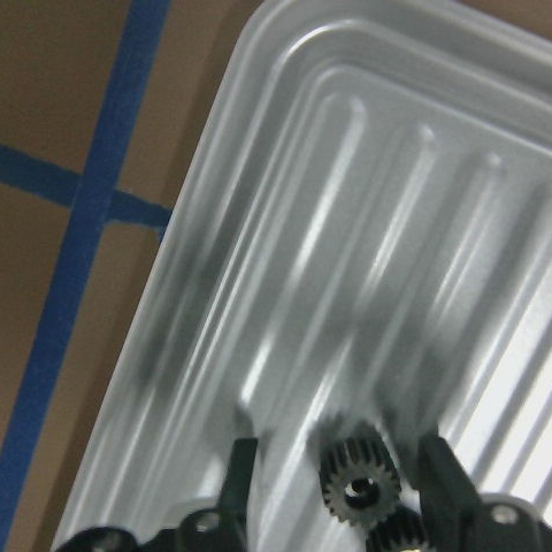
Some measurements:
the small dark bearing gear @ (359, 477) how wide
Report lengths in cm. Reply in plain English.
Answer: Roughly 2.1 cm.
